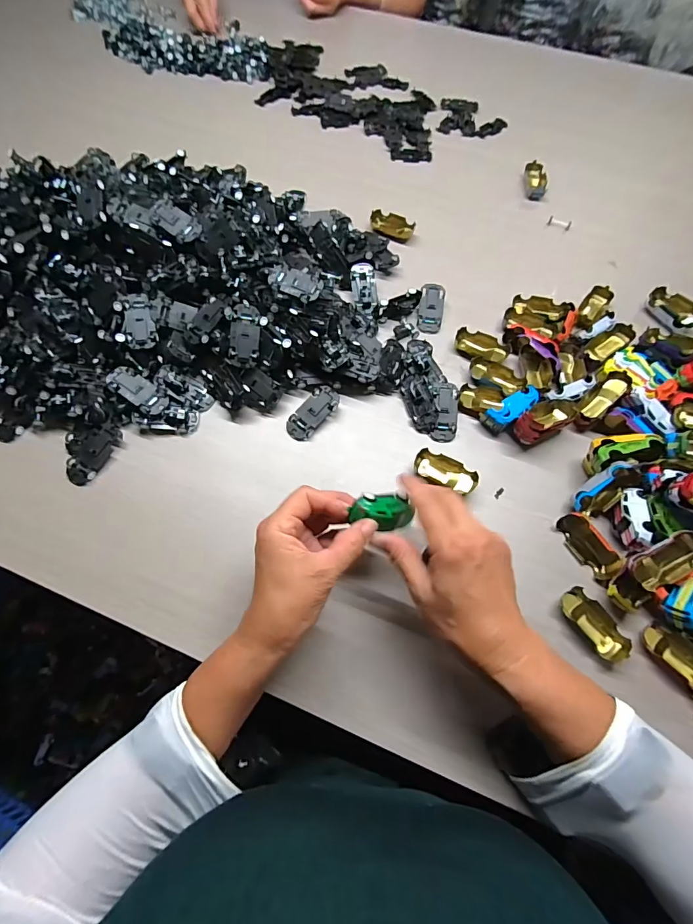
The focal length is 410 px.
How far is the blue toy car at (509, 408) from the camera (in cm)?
44.7
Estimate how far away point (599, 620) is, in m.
0.356
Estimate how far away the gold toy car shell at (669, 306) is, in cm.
51.3
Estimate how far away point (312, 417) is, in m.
0.442
